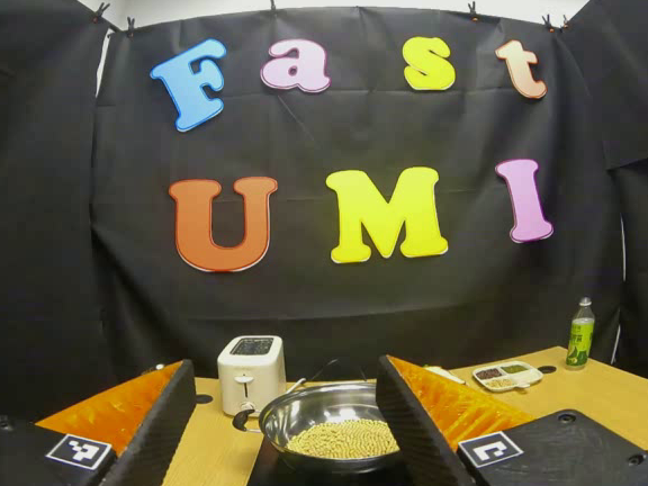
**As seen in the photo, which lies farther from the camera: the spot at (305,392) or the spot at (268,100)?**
The spot at (268,100)

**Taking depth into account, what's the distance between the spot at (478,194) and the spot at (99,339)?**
About 50.7 inches

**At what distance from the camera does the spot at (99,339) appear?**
About 36.4 inches

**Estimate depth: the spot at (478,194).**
About 41.3 inches

